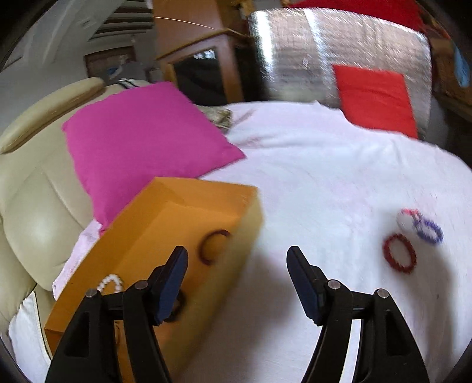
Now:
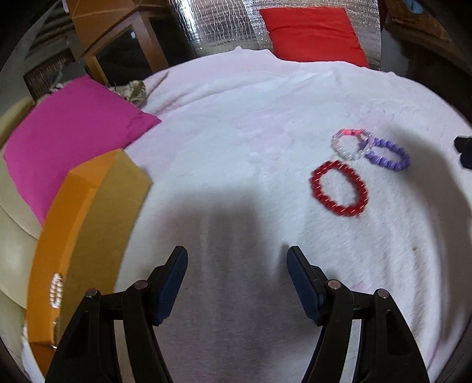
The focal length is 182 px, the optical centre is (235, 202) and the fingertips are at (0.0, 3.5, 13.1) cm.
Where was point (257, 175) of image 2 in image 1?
[352, 237]
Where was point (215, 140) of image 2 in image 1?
[315, 199]
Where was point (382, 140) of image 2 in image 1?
[428, 221]
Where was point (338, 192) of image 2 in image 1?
[399, 256]
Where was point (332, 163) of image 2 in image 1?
[397, 235]
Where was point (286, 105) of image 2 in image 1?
[365, 180]
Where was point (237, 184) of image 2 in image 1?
[339, 241]
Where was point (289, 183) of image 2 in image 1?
[371, 246]
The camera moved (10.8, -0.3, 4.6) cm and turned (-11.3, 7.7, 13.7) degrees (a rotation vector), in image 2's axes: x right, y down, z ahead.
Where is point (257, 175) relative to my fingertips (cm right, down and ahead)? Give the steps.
Match in image 1: (352, 237)
Lens distortion: too large to triangulate
Depth: about 18.1 cm
Right of the camera = (x - centre x) * depth / focal length = (257 - 235) * 18.1 / 182 = 2.2 cm
Down from the camera = (y - centre y) * depth / focal length = (175 - 202) * 18.1 / 182 = -2.7 cm
From the fingertips = (right, down, depth) - fingertips = (2.2, -2.7, 18.1) - (0.0, 3.5, 13.1) = (2.2, -6.2, 5.0) cm
Between the fingers? no
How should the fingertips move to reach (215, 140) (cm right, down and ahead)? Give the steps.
Match in image 1: (315, 199)
Lens distortion: too large to triangulate
Depth: about 23.6 cm
Right of the camera: about -2.7 cm
Down from the camera: about -8.4 cm
From the fingertips = (right, down, depth) - fingertips = (-2.7, -8.4, 23.6) - (0.0, 3.5, 13.1) = (-2.7, -11.9, 10.5) cm
Between the fingers? no
